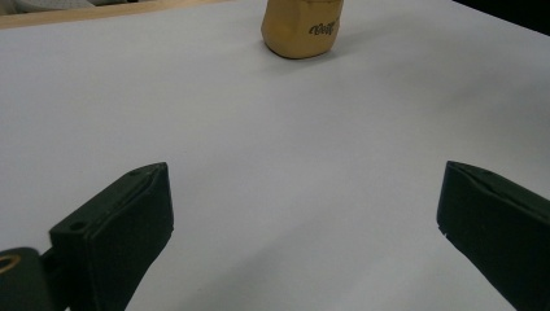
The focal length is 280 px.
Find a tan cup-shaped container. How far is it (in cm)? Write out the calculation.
Pixel: (300, 25)
Edge pixels: (262, 29), (337, 29)
Size in pixels = 337 - 262 = 75 px
Physical size ≈ 8.0 cm
Depth = focal length · physical size / size in pixels = 280 · 8.0 / 75 = 29.9 cm
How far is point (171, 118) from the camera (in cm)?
21.9
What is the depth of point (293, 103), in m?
0.250
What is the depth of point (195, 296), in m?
0.133
